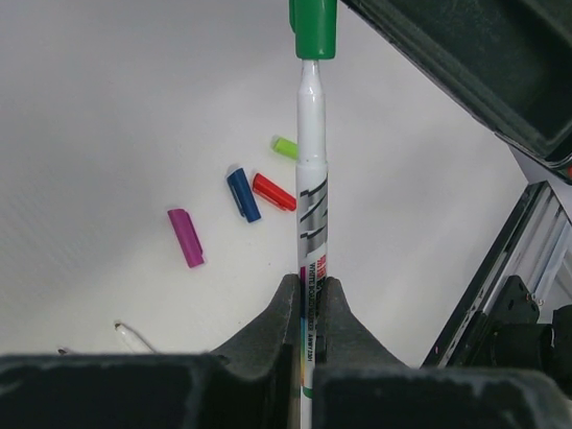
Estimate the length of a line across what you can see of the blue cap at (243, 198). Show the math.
Physical size: about 4.1 cm
Edges: (233, 171), (253, 222)
Size in the image = sqrt((253 - 233)^2 + (222 - 171)^2) = 55 px
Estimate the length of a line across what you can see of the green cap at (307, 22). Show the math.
Physical size: about 1.2 cm
Edges: (290, 22), (335, 22)
Size in the image = 335 - 290 = 45 px
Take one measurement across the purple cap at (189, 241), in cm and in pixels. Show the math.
Physical size: about 4.1 cm
Edges: (176, 208), (198, 264)
Size in the image = sqrt((198 - 176)^2 + (264 - 208)^2) = 60 px
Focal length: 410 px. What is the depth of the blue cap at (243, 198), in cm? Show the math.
Depth = focal length * physical size / size in the image = 410 * 4.1 / 55 = 30.6 cm
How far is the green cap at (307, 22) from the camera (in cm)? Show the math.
Depth = focal length * physical size / size in the image = 410 * 1.2 / 45 = 10.9 cm
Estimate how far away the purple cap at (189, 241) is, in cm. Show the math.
Depth = focal length * physical size / size in the image = 410 * 4.1 / 60 = 28.0 cm
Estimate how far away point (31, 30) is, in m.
0.255
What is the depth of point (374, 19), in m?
0.102
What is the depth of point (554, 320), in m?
0.398
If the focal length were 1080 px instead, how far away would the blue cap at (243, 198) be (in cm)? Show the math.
Depth = focal length * physical size / size in the image = 1080 * 4.1 / 55 = 80.5 cm
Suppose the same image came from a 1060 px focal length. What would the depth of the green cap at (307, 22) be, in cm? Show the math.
Depth = focal length * physical size / size in the image = 1060 * 1.2 / 45 = 28.3 cm
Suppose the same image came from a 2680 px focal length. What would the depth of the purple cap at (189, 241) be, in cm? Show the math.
Depth = focal length * physical size / size in the image = 2680 * 4.1 / 60 = 183.1 cm
